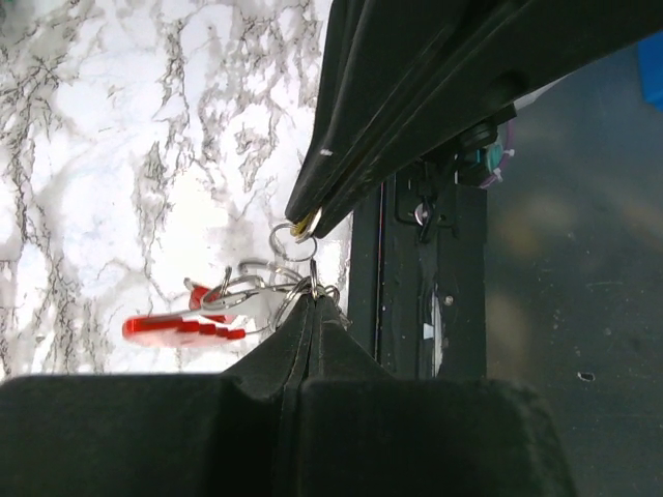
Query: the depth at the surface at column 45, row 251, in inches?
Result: 14.2
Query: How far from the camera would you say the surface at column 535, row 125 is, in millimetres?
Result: 521
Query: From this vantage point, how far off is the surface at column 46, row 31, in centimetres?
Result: 39.4
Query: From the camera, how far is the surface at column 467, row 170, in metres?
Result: 0.465
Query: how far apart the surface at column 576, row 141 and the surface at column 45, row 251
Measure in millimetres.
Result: 624
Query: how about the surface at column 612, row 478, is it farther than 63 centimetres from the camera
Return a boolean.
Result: False
